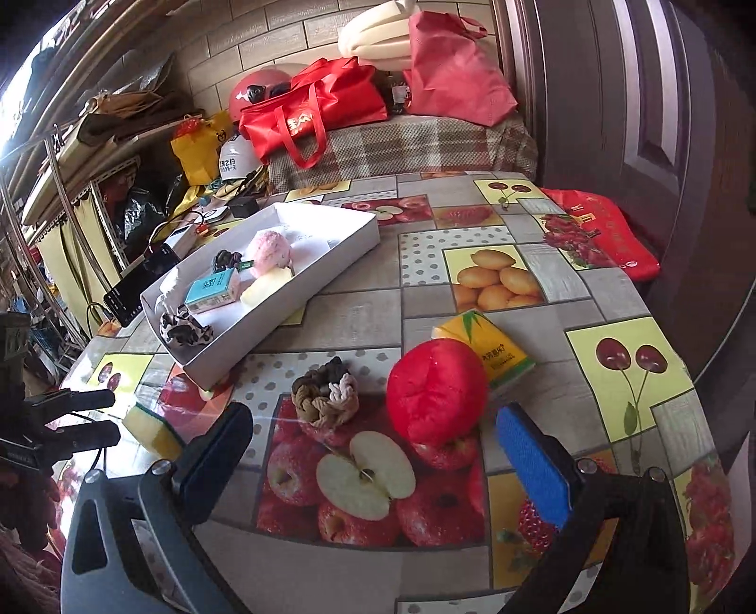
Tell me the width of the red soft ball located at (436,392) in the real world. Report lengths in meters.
0.065 m.
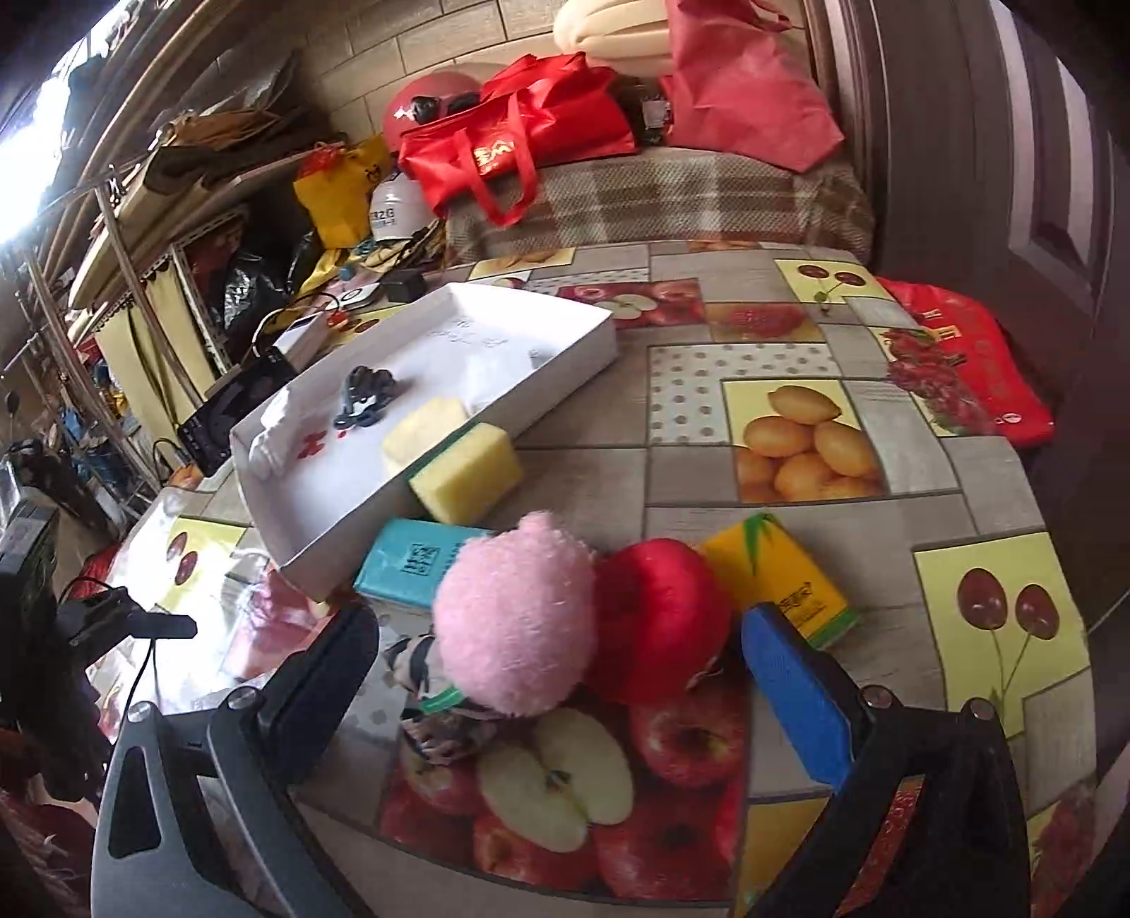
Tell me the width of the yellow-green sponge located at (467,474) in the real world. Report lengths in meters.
0.044 m.
